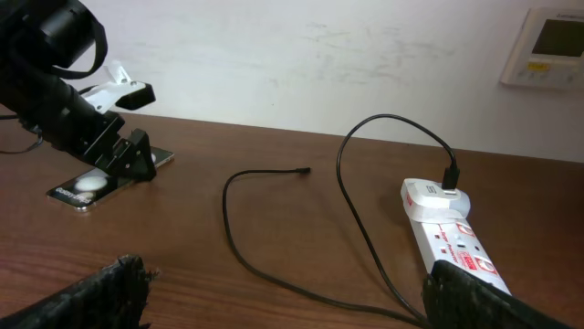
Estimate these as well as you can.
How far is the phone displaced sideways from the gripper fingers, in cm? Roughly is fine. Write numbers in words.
Twenty-seven centimetres left.
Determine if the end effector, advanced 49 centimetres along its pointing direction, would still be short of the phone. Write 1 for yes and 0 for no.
0
